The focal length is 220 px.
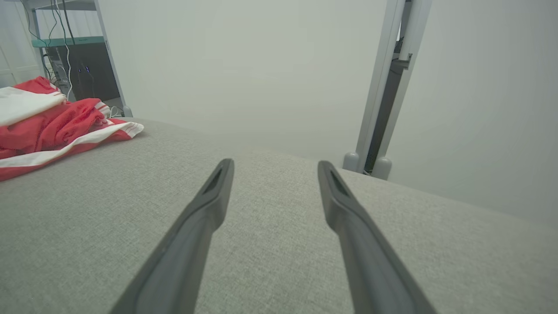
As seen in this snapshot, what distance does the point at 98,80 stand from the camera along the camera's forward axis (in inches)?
73.03

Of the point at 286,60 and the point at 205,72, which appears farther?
the point at 205,72

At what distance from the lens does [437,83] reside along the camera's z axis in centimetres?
47.1

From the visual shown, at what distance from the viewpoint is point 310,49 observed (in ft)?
1.803

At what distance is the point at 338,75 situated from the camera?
21.52 inches

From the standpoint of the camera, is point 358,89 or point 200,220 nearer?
point 200,220

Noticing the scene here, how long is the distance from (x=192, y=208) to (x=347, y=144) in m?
0.593

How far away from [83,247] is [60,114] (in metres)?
0.283

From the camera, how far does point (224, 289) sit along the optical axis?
0.139 m

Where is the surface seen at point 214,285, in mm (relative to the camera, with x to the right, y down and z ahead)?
(-43, 76, 141)

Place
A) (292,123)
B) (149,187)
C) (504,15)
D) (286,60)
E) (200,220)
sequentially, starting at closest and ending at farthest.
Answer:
(200,220) → (149,187) → (504,15) → (286,60) → (292,123)

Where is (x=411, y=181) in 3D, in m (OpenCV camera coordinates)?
(0.371, 0.025, 0.593)

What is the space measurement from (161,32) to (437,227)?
96.5 centimetres

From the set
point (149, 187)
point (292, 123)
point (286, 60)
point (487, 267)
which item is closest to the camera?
point (487, 267)

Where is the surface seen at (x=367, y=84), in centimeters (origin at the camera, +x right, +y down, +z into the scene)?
(21.9, -21.9, 52.7)

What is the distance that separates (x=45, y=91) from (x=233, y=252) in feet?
1.413

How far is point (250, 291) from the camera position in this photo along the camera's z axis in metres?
0.139

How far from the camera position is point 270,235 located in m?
0.181

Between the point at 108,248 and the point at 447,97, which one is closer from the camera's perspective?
the point at 108,248

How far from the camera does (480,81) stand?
1.422 feet

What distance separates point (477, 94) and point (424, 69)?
0.123m

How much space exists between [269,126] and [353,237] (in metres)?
0.665

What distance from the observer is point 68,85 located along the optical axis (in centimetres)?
166.6
